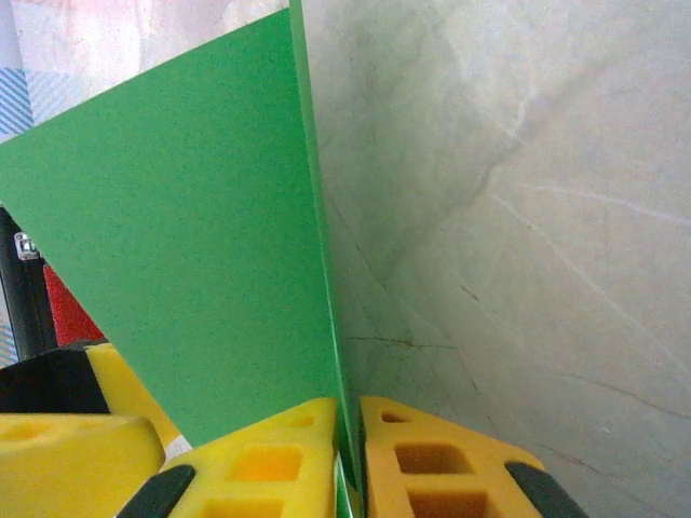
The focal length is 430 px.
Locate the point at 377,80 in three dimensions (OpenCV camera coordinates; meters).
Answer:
(0.009, -0.042, 0.100)

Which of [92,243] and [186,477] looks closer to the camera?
[186,477]

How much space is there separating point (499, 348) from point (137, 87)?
0.324 feet

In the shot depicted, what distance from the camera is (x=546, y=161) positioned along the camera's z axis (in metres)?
0.074

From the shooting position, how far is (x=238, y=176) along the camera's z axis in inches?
3.98

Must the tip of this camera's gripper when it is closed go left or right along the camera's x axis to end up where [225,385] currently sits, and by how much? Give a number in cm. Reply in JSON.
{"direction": "left", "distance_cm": 3.4}

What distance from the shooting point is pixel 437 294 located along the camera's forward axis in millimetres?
97

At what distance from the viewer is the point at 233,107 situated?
96mm

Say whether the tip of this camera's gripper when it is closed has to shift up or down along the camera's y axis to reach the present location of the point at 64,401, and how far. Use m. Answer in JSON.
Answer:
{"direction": "down", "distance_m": 0.025}

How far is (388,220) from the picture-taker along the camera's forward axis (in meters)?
0.105

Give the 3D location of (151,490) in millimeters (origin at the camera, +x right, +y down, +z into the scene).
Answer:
(-26, 32, 58)

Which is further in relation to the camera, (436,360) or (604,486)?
(436,360)

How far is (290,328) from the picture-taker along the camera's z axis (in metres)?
0.112

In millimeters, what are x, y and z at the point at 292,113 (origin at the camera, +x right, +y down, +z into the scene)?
(-11, -33, 95)

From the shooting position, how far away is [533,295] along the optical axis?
80 mm

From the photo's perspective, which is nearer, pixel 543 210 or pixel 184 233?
pixel 543 210

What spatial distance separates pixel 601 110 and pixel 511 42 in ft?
0.068

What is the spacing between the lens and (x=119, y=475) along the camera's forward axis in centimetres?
10.3

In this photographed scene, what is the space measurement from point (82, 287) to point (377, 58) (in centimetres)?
9.7

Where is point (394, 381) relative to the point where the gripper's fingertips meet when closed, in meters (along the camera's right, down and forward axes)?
(0.013, -0.003, 0.020)

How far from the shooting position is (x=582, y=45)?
2.63 inches

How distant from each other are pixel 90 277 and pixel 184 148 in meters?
0.046

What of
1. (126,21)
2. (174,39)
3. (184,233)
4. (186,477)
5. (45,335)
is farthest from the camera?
(45,335)

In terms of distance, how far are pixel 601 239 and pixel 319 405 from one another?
0.196 feet

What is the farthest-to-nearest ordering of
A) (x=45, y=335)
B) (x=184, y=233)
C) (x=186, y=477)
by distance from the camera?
(x=45, y=335) > (x=184, y=233) > (x=186, y=477)

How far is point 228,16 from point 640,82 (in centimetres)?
13.0

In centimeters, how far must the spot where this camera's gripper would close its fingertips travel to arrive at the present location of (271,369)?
3.2
